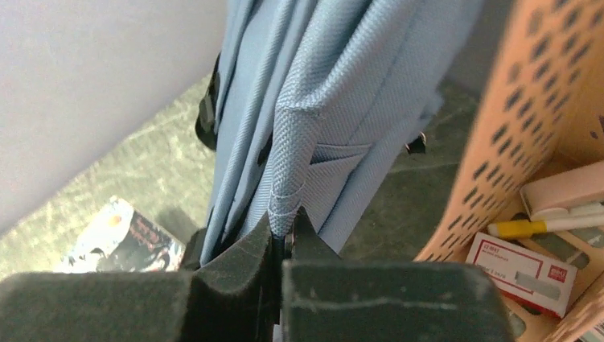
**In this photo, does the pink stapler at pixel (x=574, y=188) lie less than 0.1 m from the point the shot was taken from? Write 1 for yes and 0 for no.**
0

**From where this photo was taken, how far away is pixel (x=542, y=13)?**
Around 12.9 cm.

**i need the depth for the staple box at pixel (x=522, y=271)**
Around 25.9 cm.

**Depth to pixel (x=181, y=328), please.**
Around 3.1 cm.

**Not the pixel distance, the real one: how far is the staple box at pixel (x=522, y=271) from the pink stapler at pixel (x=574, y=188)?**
Around 7.2 cm.

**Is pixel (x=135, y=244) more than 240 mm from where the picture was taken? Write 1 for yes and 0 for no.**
1

